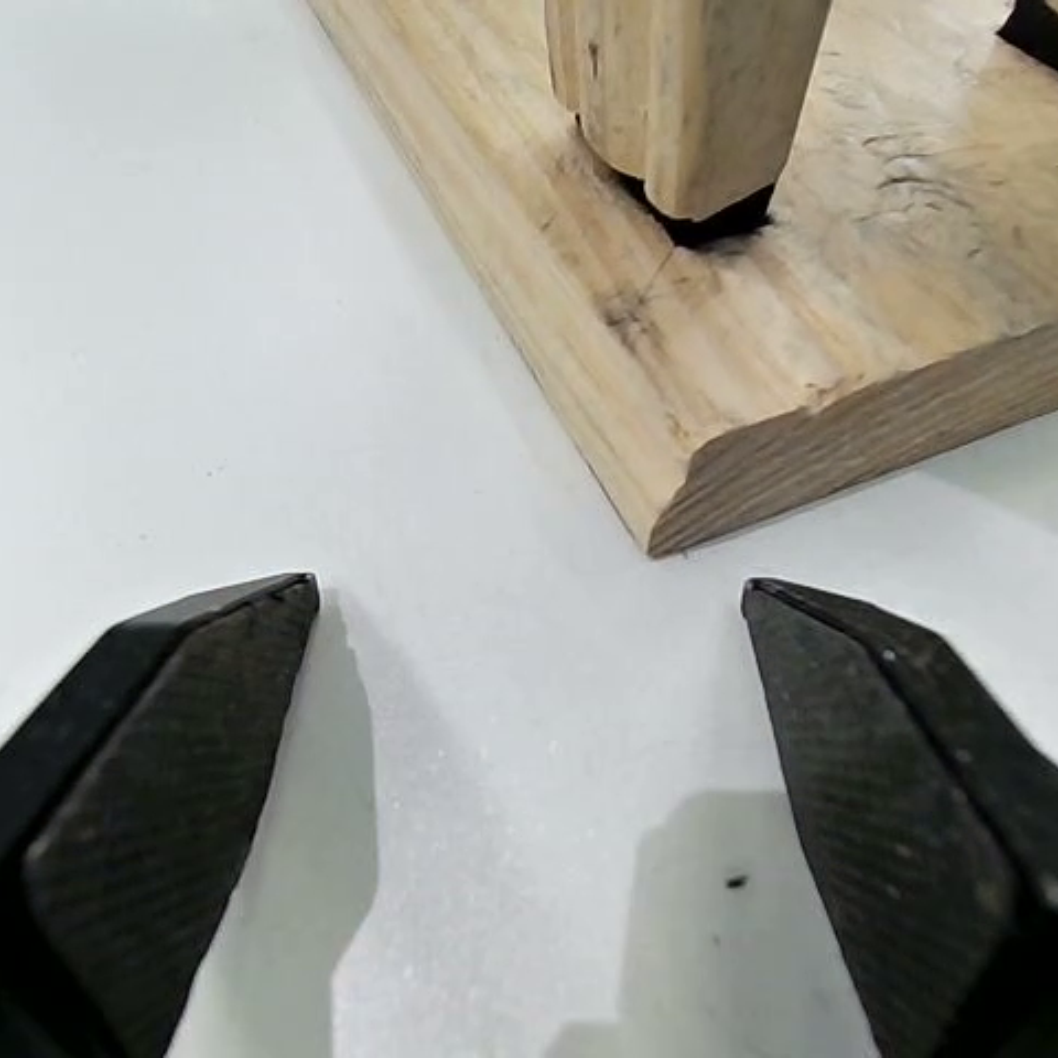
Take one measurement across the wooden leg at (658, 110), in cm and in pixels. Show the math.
Real size: about 3.3 cm
Opposite edges: (574, 110), (799, 110)
Apparent size = 799 - 574 = 225 px
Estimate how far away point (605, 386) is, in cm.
10.3
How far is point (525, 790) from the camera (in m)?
0.09
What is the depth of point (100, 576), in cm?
10.6
